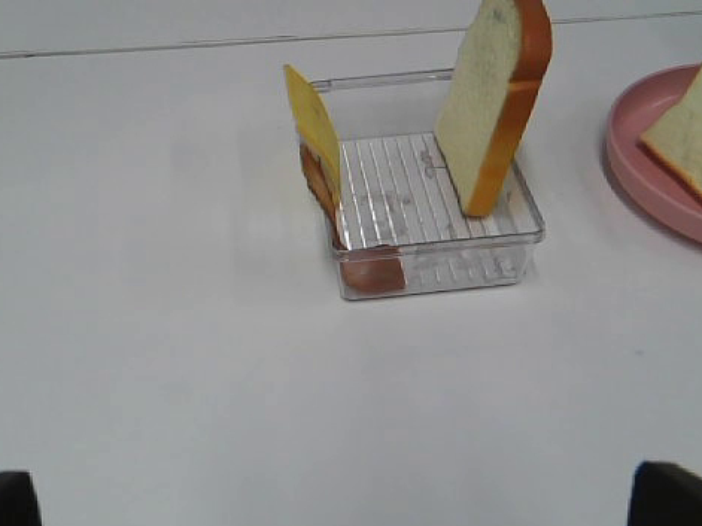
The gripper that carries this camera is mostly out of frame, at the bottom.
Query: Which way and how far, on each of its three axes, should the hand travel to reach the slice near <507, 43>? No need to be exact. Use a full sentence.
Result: For the jaws to reach the slice near <507, 43>, they need to travel 4in right, 3in up and 15in forward.
